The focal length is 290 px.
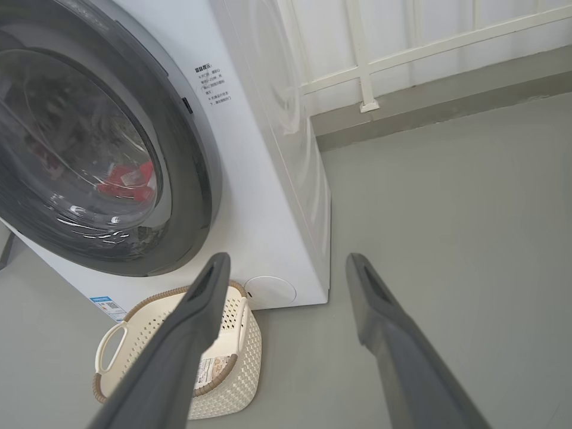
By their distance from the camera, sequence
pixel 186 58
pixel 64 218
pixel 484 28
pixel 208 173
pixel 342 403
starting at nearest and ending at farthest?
pixel 186 58, pixel 208 173, pixel 342 403, pixel 64 218, pixel 484 28

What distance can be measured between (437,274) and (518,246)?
0.510 ft

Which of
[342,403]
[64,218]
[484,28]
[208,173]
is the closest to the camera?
[208,173]

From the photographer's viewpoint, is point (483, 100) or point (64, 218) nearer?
point (64, 218)

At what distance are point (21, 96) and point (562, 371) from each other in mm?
869

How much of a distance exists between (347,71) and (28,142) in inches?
35.29

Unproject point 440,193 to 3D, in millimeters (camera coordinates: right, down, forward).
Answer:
(377, -52, 719)

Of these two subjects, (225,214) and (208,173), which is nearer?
(208,173)

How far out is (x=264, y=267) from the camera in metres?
0.52

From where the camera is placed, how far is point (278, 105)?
0.45 m

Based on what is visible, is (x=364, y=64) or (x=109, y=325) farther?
(x=364, y=64)

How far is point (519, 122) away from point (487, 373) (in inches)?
29.67

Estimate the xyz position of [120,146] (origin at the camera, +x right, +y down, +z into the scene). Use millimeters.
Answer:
(-295, -121, 503)

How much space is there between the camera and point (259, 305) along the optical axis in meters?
0.60

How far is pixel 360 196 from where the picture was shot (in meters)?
0.81

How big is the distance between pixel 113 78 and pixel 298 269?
38.4 centimetres

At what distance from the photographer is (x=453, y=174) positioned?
754 millimetres

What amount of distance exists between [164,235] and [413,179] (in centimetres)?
65.5

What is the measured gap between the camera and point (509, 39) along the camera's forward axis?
3.180 ft

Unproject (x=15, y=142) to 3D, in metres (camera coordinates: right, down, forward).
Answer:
(-0.441, -0.118, 0.444)

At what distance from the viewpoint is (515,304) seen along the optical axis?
46.4 centimetres

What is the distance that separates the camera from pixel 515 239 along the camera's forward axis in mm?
553

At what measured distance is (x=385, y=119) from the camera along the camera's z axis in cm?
98.6
